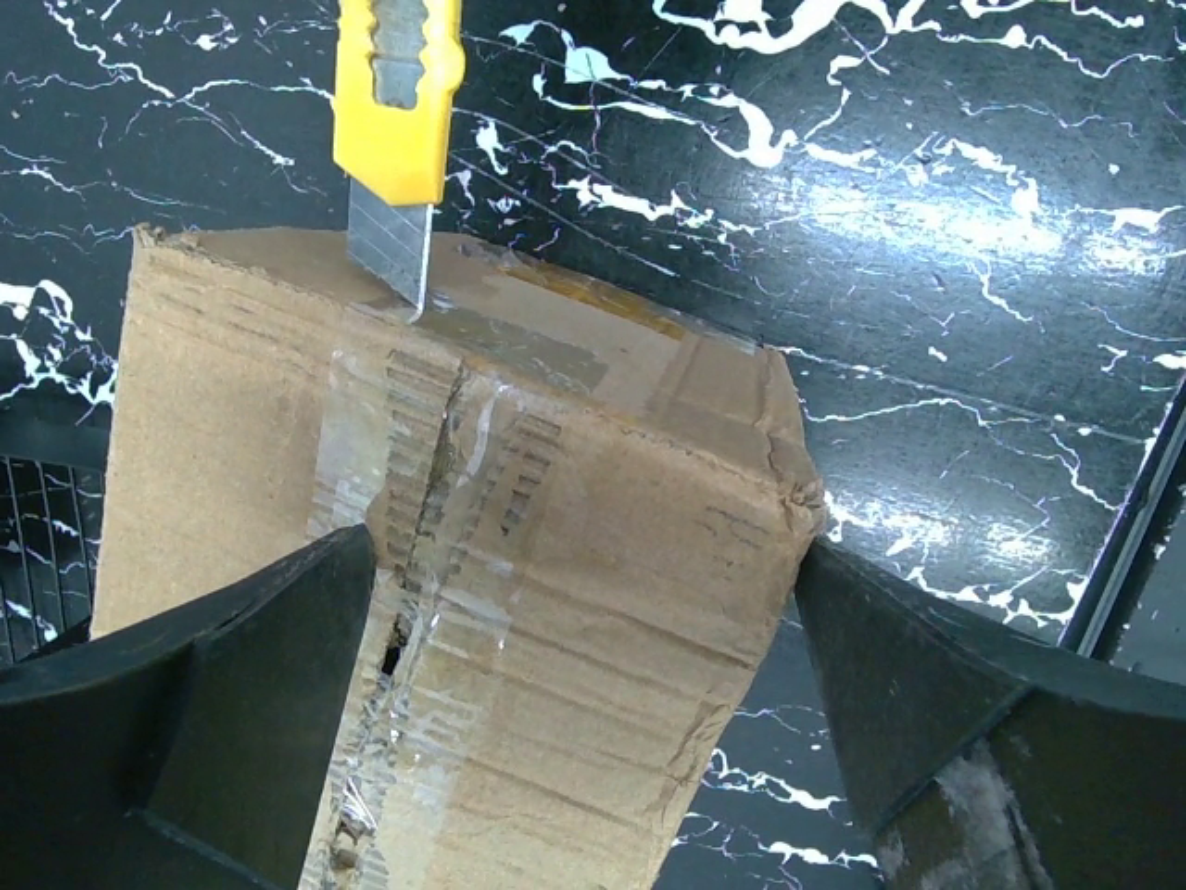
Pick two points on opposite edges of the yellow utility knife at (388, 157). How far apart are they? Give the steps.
Real size ~ 2.3 cm
Edges: (332, 153), (445, 161)
Apparent size = sqrt((445 - 332)**2 + (161 - 153)**2) = 113 px
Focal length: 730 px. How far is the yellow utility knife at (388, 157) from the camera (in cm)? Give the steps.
Distance from the camera = focal length * real size / apparent size = 730 * 2.3 / 113 = 14.9 cm
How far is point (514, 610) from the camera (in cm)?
14.1
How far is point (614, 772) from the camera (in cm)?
15.1
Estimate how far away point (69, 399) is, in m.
0.37
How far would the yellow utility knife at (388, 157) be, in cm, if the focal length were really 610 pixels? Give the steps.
Distance from the camera = focal length * real size / apparent size = 610 * 2.3 / 113 = 12.4 cm
